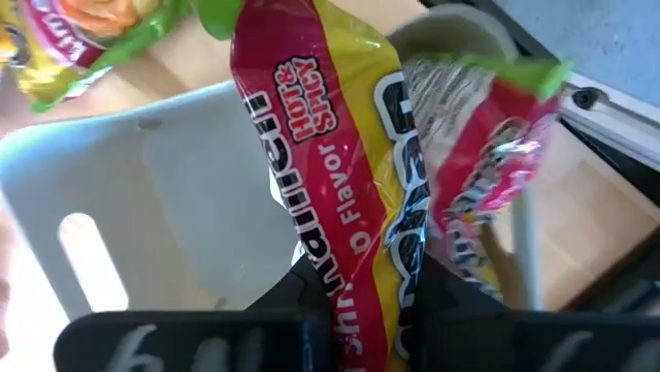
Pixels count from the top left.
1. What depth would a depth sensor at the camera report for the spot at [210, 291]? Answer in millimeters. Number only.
227
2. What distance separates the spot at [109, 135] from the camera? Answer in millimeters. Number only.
202
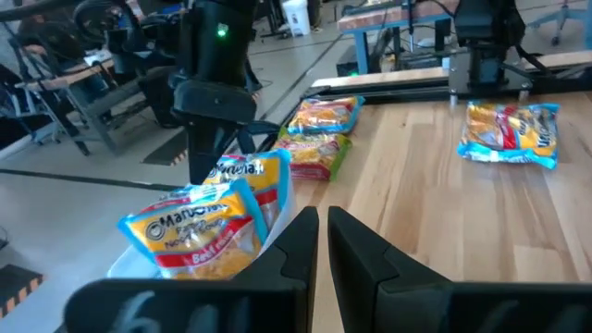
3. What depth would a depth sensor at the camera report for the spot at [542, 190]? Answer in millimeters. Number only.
342
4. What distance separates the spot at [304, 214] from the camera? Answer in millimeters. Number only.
97
